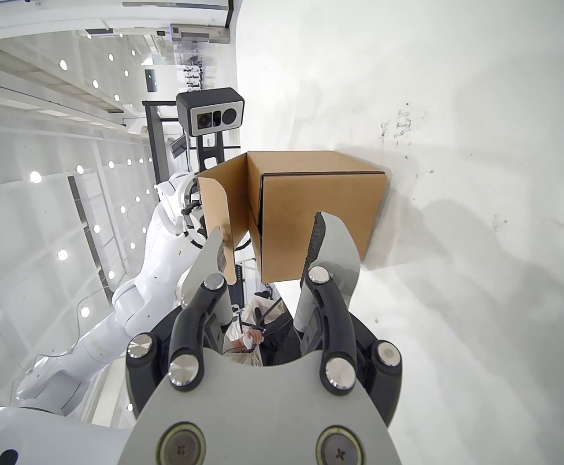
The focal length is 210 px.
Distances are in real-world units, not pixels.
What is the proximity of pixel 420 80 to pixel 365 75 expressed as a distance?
0.161 feet

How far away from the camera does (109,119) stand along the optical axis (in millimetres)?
4454

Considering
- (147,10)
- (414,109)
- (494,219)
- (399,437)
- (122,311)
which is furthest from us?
(147,10)

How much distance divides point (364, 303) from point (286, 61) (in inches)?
11.58

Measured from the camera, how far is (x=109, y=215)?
15.381 ft

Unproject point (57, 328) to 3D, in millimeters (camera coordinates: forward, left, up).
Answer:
(3367, 3652, -1859)

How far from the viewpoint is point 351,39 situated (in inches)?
5.93

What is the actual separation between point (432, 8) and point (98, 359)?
2.171ft

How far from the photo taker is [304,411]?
0.158 feet

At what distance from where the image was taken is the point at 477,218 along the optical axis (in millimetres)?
87

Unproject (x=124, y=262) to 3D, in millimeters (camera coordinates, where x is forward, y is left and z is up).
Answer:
(5067, 3543, -1012)

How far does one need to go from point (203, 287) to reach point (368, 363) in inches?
2.60

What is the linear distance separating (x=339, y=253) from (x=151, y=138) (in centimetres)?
125.3

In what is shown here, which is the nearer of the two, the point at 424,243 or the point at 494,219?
the point at 494,219

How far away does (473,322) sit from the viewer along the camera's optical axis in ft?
0.298

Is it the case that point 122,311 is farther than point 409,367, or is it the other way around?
point 122,311

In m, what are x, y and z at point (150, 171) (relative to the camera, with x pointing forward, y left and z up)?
(5.617, 3.227, 1.315)

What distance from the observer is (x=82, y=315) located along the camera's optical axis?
388.8cm

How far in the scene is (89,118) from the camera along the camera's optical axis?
12.678ft

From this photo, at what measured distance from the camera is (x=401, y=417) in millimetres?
136

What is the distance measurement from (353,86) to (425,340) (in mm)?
181

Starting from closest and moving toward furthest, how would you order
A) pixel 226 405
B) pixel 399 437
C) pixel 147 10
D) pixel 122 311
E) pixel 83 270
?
pixel 226 405 → pixel 399 437 → pixel 122 311 → pixel 147 10 → pixel 83 270
